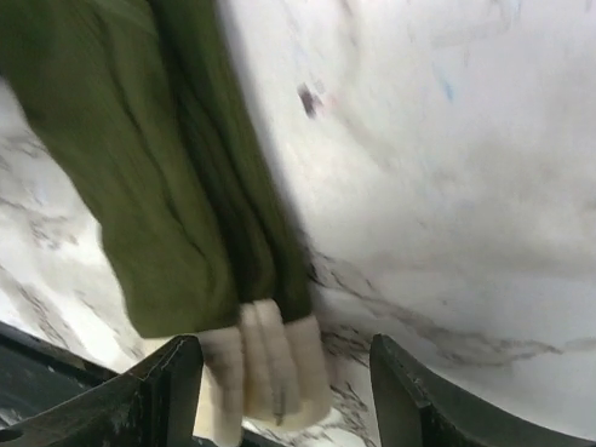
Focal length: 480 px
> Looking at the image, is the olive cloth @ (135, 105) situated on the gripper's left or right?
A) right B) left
B) left
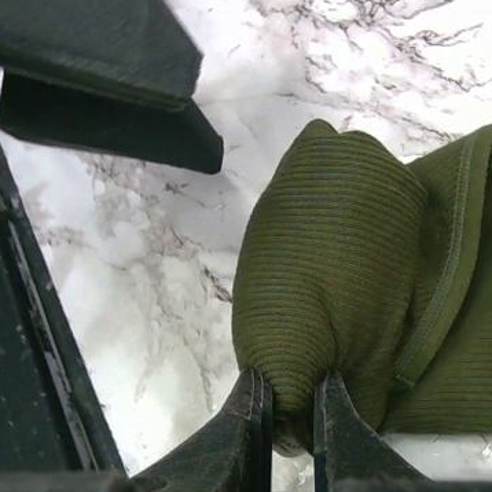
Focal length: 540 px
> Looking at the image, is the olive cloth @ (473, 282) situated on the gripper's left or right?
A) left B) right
B) right
